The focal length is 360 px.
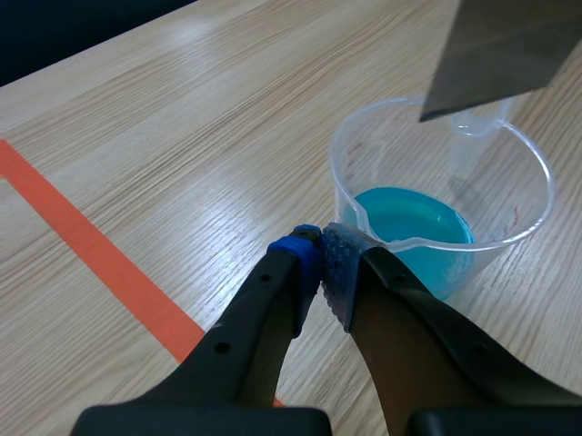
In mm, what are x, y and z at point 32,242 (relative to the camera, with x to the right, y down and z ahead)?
(-174, 12, 236)

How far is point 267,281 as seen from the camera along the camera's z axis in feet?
0.312

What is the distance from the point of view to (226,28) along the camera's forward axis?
410 millimetres

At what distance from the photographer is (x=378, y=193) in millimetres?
225

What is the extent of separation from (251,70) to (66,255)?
24.0 cm

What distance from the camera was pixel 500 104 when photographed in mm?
318

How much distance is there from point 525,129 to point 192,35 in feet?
1.158

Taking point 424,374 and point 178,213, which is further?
point 178,213

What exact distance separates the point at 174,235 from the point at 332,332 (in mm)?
121

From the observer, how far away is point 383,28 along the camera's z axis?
407mm

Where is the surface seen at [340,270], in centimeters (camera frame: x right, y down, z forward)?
(1.6, 1.5, 12.0)

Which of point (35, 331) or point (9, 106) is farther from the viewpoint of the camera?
point (9, 106)

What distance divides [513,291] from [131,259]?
0.236 m

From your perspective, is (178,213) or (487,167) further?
(178,213)

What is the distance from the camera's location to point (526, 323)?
199 mm

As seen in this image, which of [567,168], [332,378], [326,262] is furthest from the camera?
[567,168]

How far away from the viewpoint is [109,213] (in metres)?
0.251

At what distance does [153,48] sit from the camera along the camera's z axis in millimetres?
386

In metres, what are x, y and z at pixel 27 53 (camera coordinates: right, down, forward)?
(-0.281, -0.182, 0.374)

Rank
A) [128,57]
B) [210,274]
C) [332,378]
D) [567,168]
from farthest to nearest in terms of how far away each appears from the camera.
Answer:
[128,57], [567,168], [210,274], [332,378]

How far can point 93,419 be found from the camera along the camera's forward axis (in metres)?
0.046

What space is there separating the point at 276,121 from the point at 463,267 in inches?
8.19
